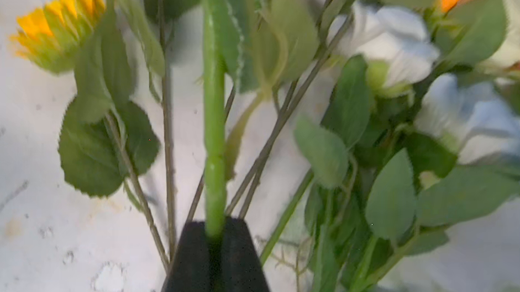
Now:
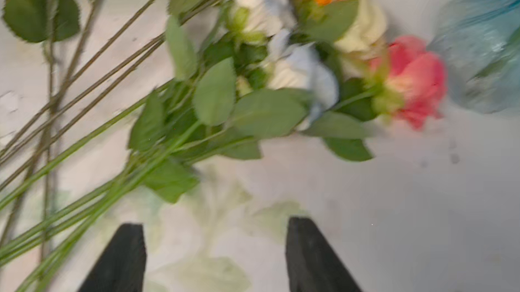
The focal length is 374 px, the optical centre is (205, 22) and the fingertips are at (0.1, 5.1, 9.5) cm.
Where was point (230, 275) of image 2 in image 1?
out of view
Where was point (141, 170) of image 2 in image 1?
out of view
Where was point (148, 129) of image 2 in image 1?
[325, 279]
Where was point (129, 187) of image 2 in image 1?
out of view
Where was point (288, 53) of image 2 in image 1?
[466, 111]
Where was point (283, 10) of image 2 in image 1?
[426, 46]
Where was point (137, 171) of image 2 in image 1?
out of view
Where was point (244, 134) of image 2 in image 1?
[431, 227]
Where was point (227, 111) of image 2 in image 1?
[410, 213]
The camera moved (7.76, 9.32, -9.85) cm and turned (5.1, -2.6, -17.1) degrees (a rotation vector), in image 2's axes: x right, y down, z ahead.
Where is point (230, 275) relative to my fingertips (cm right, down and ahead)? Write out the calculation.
Same point in image 1: out of view, so can't triangulate
Estimated depth ≈ 28.8 cm
Right of the camera ≈ 1.8 cm
Down from the camera ≈ 18.2 cm
From the fingertips = (right, down, depth) − fingertips = (1.8, 18.2, 28.8) − (0.1, 5.1, 9.5) = (1.7, 13.1, 19.3) cm
Between the fingers? no
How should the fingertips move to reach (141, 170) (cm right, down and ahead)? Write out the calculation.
Same point in image 1: out of view, so can't triangulate
Estimated depth ≈ 30.5 cm
Right of the camera ≈ -5.3 cm
Down from the camera ≈ 11.2 cm
From the fingertips = (right, down, depth) − fingertips = (-5.3, 11.2, 30.5) − (0.1, 5.1, 9.5) = (-5.4, 6.1, 21.0) cm
Between the fingers? no
